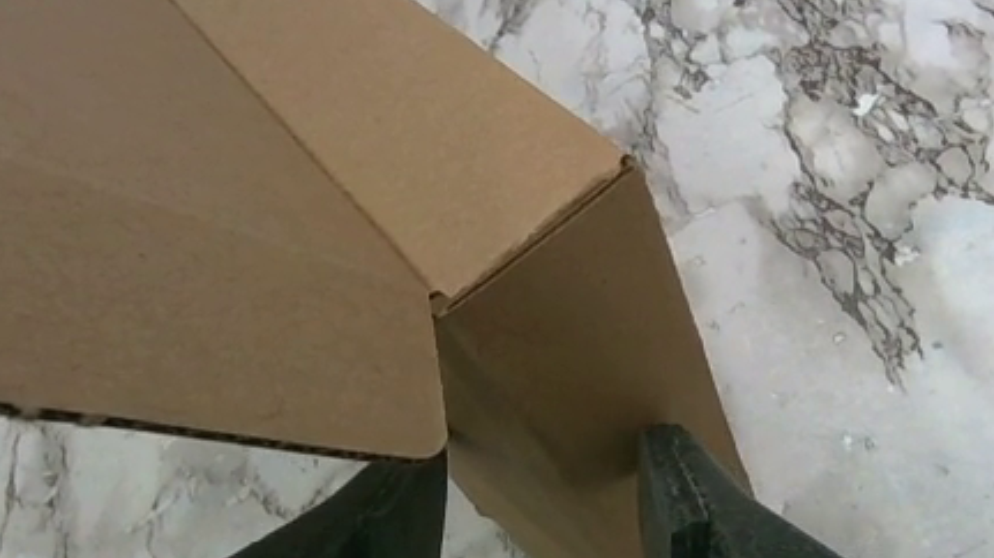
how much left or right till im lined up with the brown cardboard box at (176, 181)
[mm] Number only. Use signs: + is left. 39
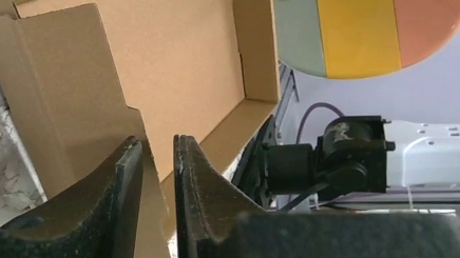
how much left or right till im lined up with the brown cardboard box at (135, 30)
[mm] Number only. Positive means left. 13
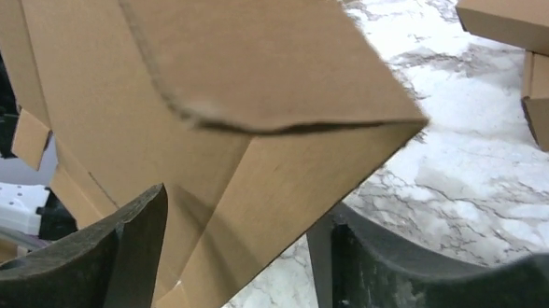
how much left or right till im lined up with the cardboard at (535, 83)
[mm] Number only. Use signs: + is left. -204
